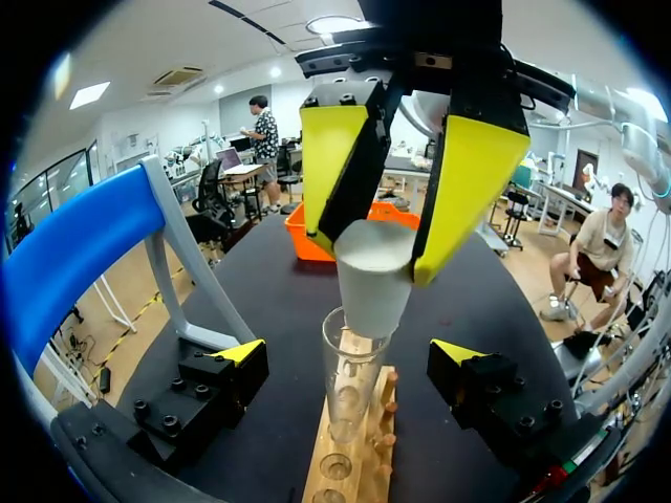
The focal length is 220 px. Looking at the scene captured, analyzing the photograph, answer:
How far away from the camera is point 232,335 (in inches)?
11.68

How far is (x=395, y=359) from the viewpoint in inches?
10.68

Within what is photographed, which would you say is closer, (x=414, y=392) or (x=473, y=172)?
(x=473, y=172)

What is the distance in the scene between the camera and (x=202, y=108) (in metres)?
3.750

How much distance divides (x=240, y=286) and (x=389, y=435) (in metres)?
0.367

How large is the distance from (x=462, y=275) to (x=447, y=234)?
0.424 meters

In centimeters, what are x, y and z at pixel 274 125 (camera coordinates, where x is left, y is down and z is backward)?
(85.3, -162.2, -217.7)

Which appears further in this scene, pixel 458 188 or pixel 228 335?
pixel 228 335

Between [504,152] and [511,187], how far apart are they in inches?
101.81

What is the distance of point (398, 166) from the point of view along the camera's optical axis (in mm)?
1672

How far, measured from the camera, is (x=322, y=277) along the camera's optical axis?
42.6 cm

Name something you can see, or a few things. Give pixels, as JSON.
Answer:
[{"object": "test tube", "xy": [348, 393]}, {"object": "white stopper", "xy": [374, 284]}]

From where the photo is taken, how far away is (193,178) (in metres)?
2.291

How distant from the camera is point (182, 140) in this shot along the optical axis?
3.463 m

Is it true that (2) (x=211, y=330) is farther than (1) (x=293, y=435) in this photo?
Yes

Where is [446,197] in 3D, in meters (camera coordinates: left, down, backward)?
(-0.032, -0.021, -0.065)

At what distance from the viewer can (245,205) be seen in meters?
2.382

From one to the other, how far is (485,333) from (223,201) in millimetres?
1854
